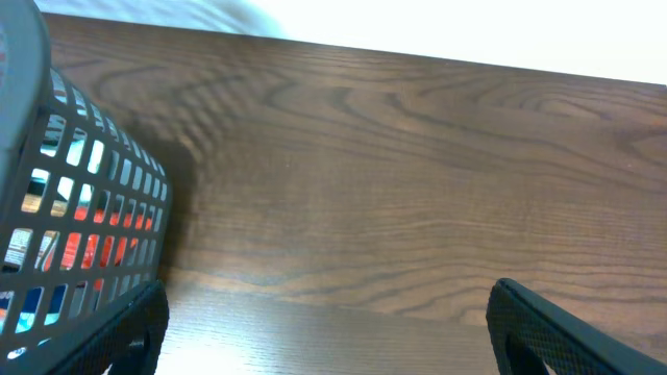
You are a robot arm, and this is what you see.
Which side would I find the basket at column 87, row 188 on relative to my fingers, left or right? left
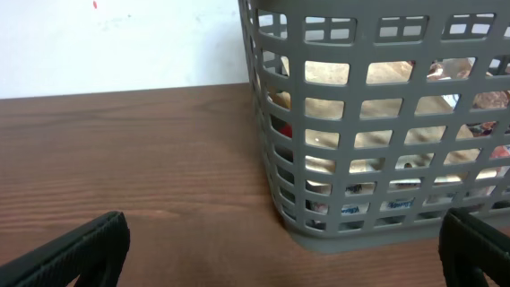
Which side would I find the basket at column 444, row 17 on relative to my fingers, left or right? right
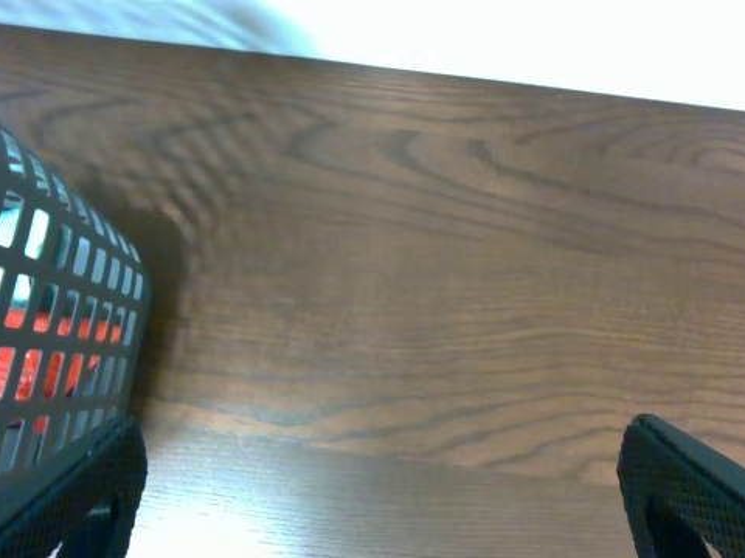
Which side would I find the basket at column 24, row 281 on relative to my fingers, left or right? left
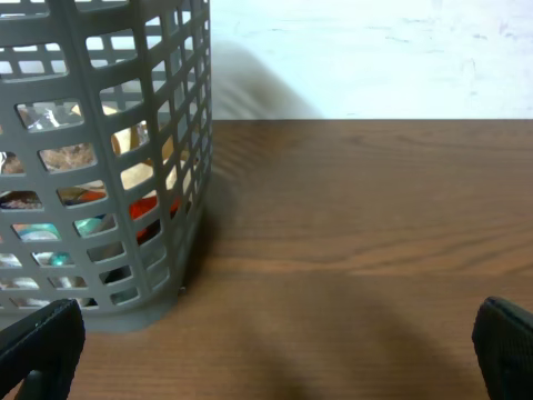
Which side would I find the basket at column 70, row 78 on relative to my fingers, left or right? left
